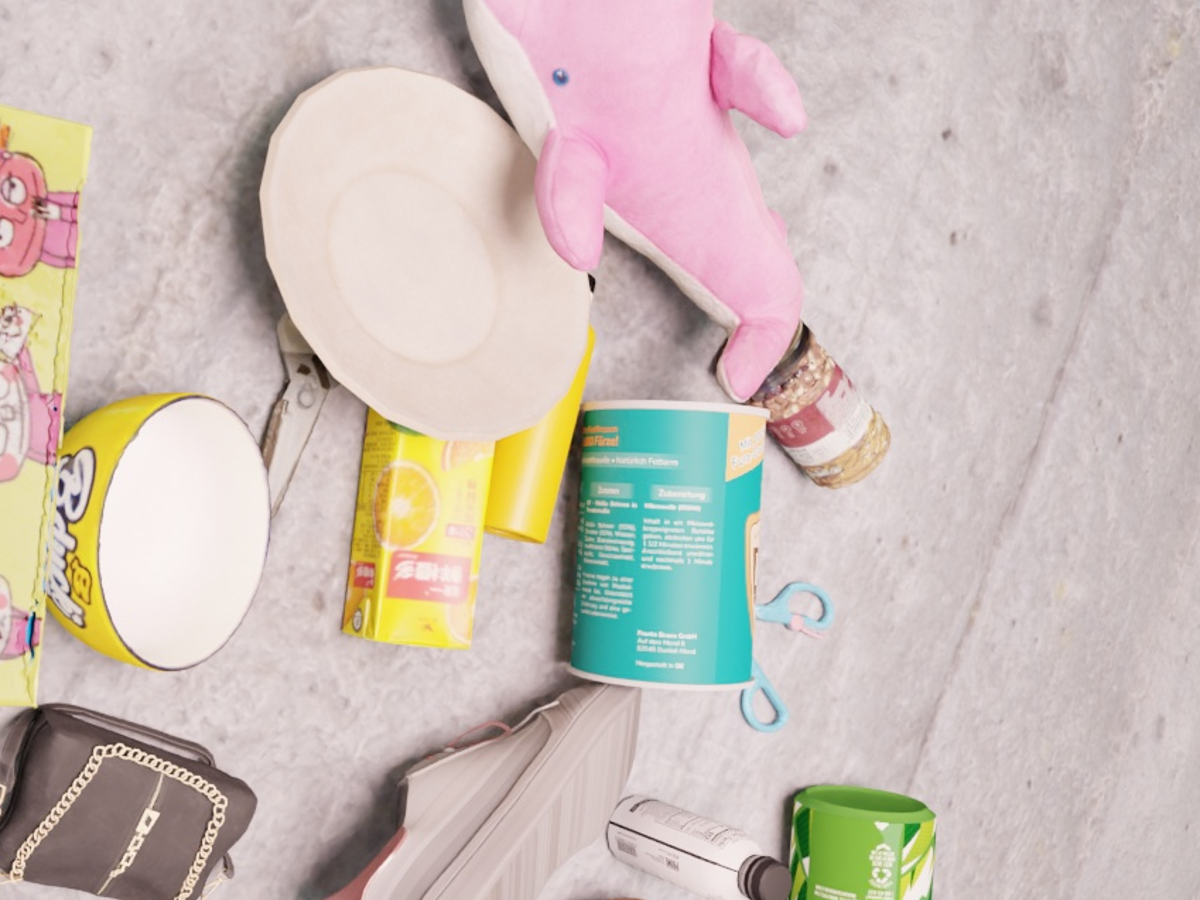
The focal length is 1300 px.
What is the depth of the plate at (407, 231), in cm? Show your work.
Opposite edges: (426, 74), (426, 435)
Real size: about 17.4 cm
Apparent size = 435 - 74 = 361 px
Depth = focal length * real size / apparent size = 1300 * 17.4 / 361 = 62.7 cm
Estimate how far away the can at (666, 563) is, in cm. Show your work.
Opposite edges: (674, 401), (659, 687)
Real size: about 15.4 cm
Apparent size = sqrt((674 - 659)^2 + (687 - 401)^2) = 286 px
Depth = focal length * real size / apparent size = 1300 * 15.4 / 286 = 70.0 cm
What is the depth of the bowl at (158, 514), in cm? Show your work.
Opposite edges: (161, 392), (161, 670)
Real size: about 11.9 cm
Apparent size = 670 - 392 = 278 px
Depth = focal length * real size / apparent size = 1300 * 11.9 / 278 = 55.6 cm
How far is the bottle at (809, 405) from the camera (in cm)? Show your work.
Opposite edges: (776, 365), (866, 475)
Real size: about 8.5 cm
Apparent size = sqrt((866 - 776)^2 + (475 - 365)^2) = 142 px
Depth = focal length * real size / apparent size = 1300 * 8.5 / 142 = 77.8 cm
